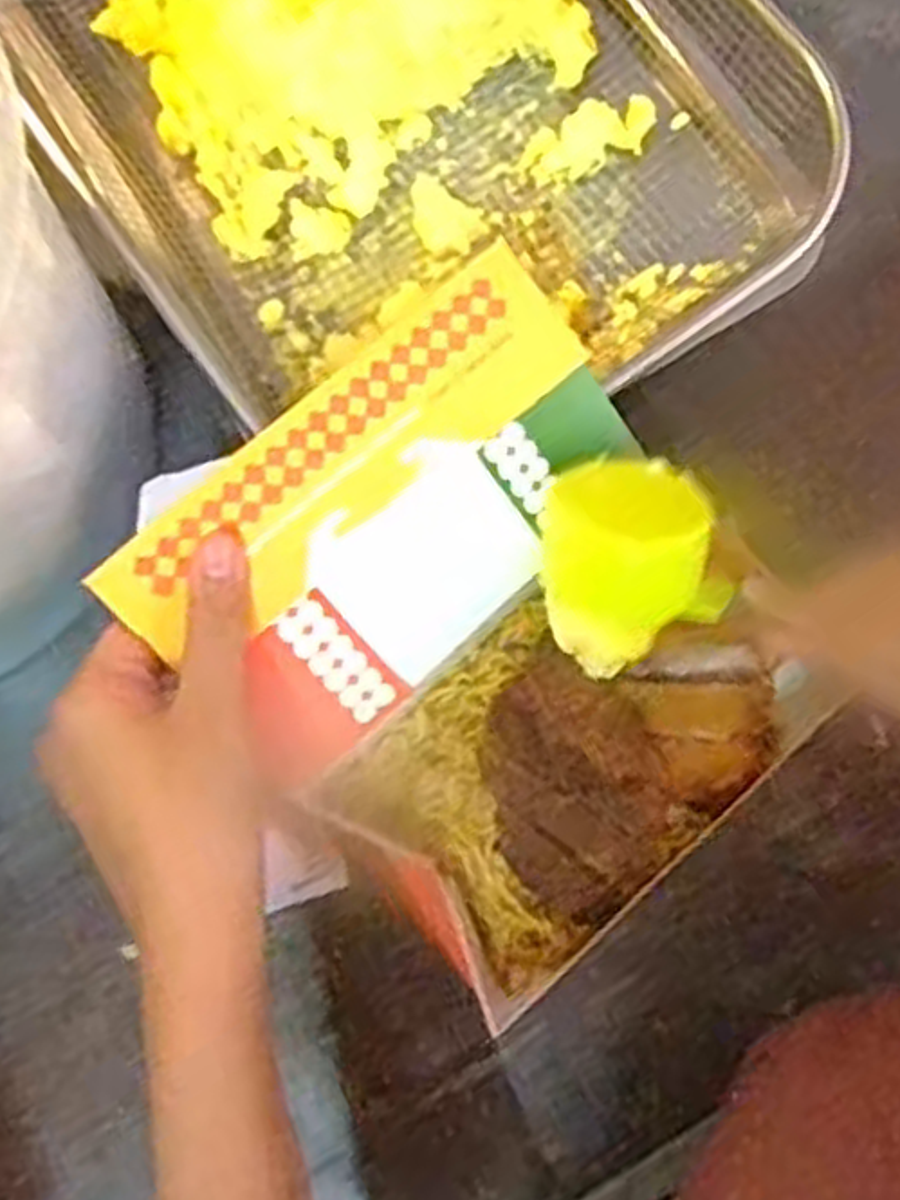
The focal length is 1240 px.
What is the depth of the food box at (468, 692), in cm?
43.6
